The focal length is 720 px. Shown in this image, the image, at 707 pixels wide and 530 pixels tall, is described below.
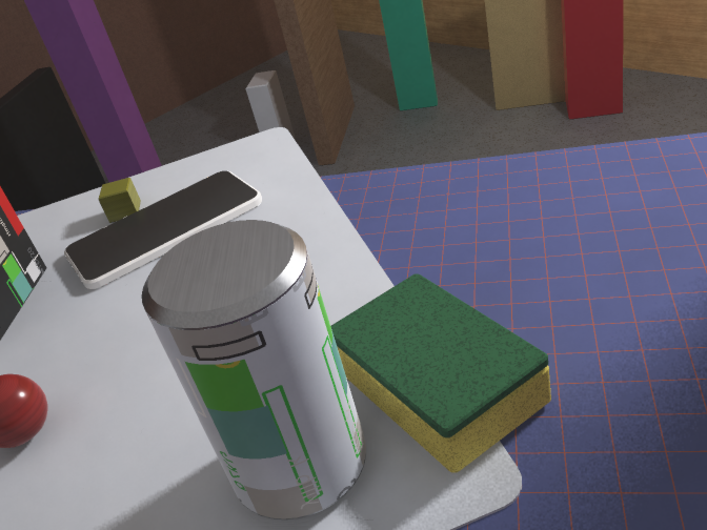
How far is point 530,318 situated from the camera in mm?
396

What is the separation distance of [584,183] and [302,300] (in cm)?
29.2

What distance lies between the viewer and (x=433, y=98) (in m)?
2.853

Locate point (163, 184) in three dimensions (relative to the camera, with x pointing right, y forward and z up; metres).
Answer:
(-0.166, 0.626, 0.070)

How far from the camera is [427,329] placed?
35.7 cm

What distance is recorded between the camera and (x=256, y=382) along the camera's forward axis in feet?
0.880

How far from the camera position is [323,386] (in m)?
0.290

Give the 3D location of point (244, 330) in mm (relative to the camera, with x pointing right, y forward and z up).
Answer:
(-39, 255, -23)

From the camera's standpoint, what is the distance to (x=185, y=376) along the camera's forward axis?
0.904 ft

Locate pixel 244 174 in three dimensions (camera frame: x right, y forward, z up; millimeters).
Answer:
(-92, 609, 77)

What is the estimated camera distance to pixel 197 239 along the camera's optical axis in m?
0.293

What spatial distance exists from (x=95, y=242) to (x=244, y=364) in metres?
0.333

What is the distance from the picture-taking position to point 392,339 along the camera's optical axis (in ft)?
1.172

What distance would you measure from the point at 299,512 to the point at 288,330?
0.318 ft

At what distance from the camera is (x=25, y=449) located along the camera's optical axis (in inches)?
15.51

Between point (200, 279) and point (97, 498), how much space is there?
0.156 m

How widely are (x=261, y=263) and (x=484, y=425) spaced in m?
0.126

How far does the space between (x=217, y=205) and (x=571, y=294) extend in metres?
0.281
